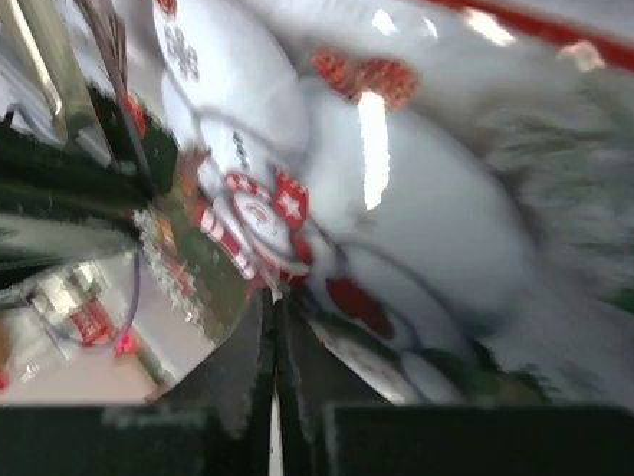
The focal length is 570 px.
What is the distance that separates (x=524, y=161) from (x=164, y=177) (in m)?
0.116

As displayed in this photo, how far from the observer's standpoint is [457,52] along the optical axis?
2.52 inches

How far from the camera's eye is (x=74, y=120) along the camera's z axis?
350 mm

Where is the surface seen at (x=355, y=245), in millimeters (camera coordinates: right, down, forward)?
(7, 1, 106)

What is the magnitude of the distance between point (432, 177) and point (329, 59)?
0.072 ft

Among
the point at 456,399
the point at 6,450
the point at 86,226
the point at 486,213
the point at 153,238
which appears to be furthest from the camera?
the point at 153,238

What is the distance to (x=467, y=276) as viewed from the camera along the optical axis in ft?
0.286

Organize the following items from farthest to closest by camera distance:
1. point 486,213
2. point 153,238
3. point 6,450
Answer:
point 153,238 → point 486,213 → point 6,450

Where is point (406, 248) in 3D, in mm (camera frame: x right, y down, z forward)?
(15, 2, 94)

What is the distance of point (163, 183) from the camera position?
0.539ft

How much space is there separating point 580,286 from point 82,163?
0.476 ft

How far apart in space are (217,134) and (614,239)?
8.1 cm

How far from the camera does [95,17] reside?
0.131m

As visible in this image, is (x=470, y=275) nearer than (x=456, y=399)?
Yes

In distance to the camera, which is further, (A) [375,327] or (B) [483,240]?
(A) [375,327]

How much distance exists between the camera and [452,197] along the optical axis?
79 millimetres

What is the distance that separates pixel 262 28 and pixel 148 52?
0.045 meters

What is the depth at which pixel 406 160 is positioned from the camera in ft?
0.266

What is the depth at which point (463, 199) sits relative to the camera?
0.078 metres

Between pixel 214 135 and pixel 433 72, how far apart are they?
0.213ft

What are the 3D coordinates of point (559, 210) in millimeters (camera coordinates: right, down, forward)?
(28, -3, 67)

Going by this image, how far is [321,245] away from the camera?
0.116 m

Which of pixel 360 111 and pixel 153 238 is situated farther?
pixel 153 238
